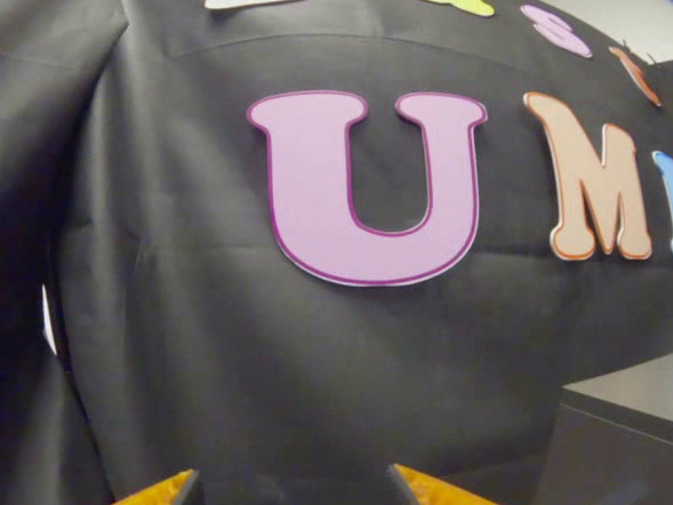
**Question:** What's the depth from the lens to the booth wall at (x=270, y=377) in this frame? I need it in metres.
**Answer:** That's 0.338 meters.

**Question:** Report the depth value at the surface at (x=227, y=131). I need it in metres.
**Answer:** 0.372 meters, roughly.

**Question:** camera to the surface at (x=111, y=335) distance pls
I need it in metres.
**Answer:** Depth: 0.310 meters.

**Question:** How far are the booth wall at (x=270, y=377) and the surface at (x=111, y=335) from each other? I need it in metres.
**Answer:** approx 0.167 meters

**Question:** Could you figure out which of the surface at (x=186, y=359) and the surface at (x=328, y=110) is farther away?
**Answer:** The surface at (x=328, y=110) sits farther back.

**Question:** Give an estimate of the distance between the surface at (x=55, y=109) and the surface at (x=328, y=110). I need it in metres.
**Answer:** Roughly 0.296 meters in a straight line.

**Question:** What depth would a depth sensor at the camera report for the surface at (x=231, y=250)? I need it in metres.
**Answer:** That's 0.352 meters.

